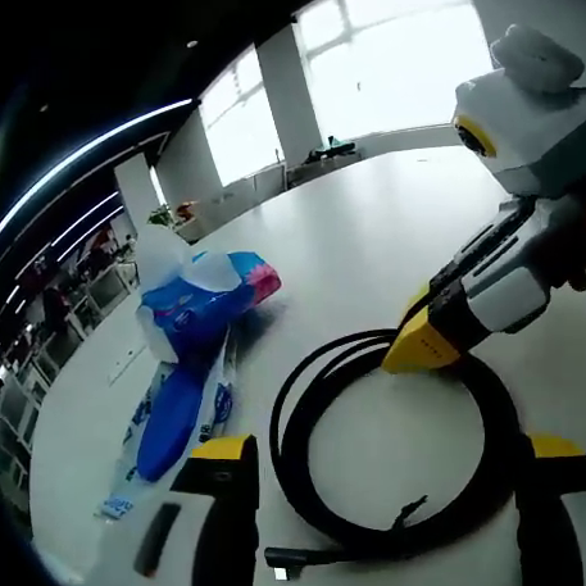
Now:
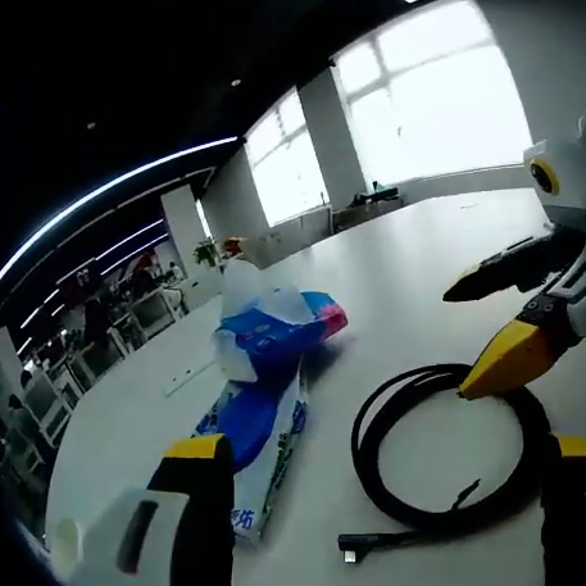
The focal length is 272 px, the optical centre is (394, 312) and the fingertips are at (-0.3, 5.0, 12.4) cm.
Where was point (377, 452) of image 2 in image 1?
[306, 447]
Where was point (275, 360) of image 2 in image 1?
[196, 336]
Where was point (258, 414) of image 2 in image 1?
[182, 401]
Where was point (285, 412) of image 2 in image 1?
[208, 398]
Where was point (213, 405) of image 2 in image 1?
[147, 391]
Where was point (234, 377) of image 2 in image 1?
[162, 358]
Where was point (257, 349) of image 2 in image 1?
[175, 325]
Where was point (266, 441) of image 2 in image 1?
[190, 434]
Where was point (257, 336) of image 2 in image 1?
[178, 310]
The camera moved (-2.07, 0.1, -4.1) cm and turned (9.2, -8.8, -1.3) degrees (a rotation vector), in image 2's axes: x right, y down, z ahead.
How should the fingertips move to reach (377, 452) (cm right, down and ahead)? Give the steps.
In image 1: (306, 447)
Lens distortion: noticeable, but triangulation still works here
Without the rotation = (306, 447) rotated by (-9.2, 8.8, 1.3) degrees = (340, 498)
Shift in y = 498 - 452 = 46 px
Pixels from centre = 498 - 312 = 186 px
Depth = (focal length × move down - pixels from centre × move ahead) / shift = (272 × 0.1 - 186 × (-4.1)) / 46 = (27.2 - (-762.6)) / 46 = 789.8 / 46 = 17.2 cm
Right of the camera ≈ -1.2 cm
Down from the camera ≈ 9.8 cm
From the fingertips = (right, down, depth) - fingertips = (-1.2, 9.8, 17.2) - (-0.3, 5.0, 12.4) = (-0.9, 4.8, 4.8) cm
Would closing now pinch that exact spot? no
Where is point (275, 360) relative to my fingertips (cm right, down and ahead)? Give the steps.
In image 1: (196, 336)
Lens distortion: too large to triangulate
Estimated depth ≈ 23.1 cm
Right of the camera ≈ -11.0 cm
Down from the camera ≈ 4.5 cm
From the fingertips = (right, down, depth) - fingertips = (-11.0, 4.5, 23.1) - (-0.3, 5.0, 12.4) = (-10.7, -0.5, 10.7) cm
Would closing now pinch that exact spot? no
